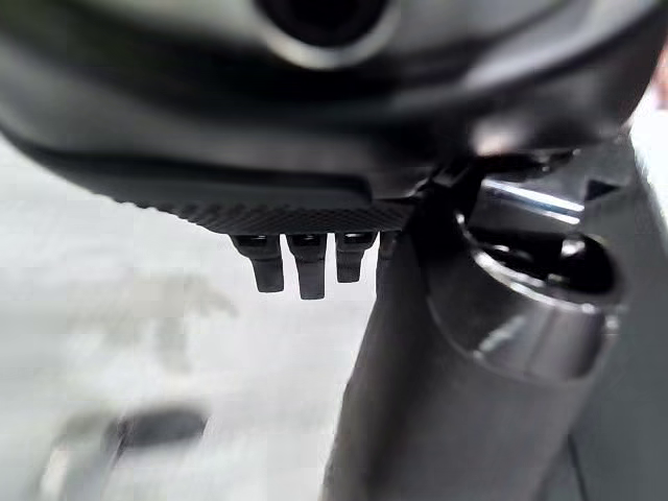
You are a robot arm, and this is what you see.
Check if the point at (223,134) is closer to camera than the point at (79,301).
Options: No | Yes
Yes
Camera-to-point at (363,204) range?
Options: 0.076 m | 0.221 m | 0.130 m
0.076 m
The point at (121,245) is how far from the camera?
Options: 0.508 m | 0.095 m | 0.167 m | 0.291 m
0.508 m
From the camera, how far is the point at (482,293)?
Options: 0.065 m | 0.042 m
0.065 m
What distance separates the point at (102,165) from the camera?
Options: 0.015 m | 0.030 m | 0.060 m
0.060 m
Can you tell how far the point at (329,175) is from the camera?
Options: 0.066 m | 0.031 m
0.066 m
